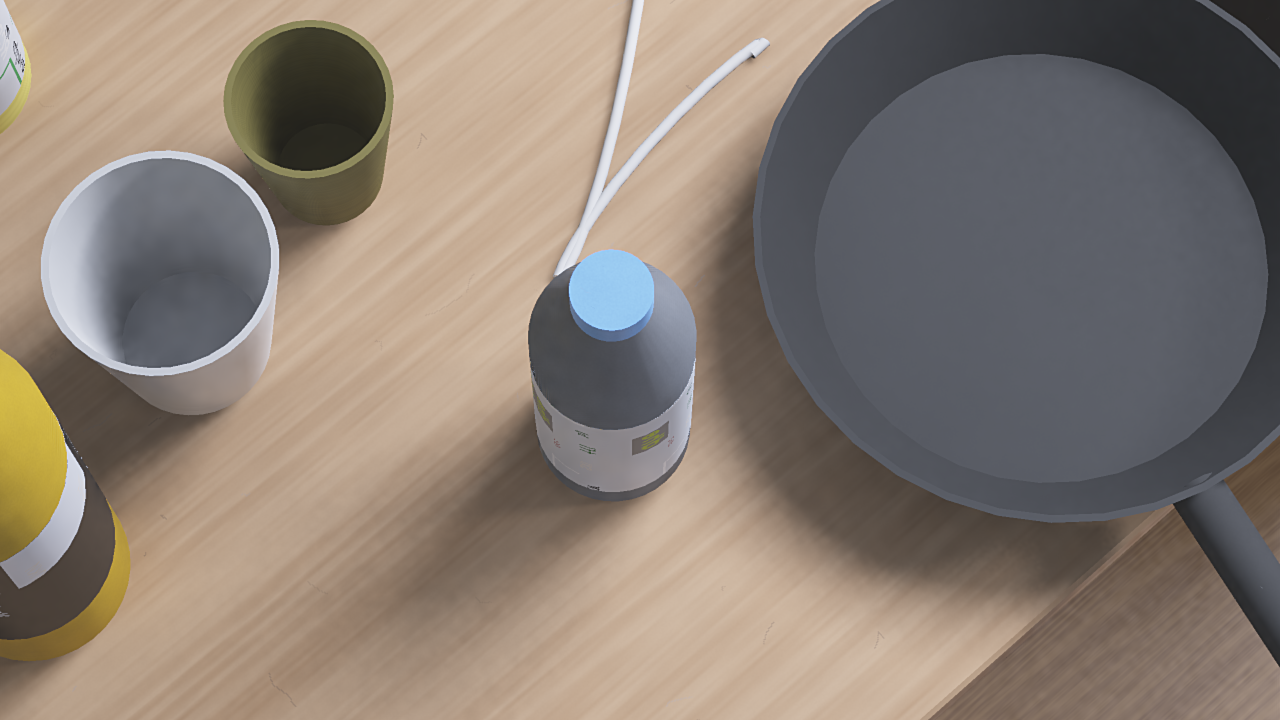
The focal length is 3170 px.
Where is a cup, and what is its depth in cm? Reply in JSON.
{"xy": [166, 278], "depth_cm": 129.5}
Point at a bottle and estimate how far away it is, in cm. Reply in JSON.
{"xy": [612, 375], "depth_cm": 114.0}
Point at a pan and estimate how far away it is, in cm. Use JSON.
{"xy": [1040, 258], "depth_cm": 129.9}
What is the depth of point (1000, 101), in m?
1.320
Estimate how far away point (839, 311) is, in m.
1.292
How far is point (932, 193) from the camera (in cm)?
130.7
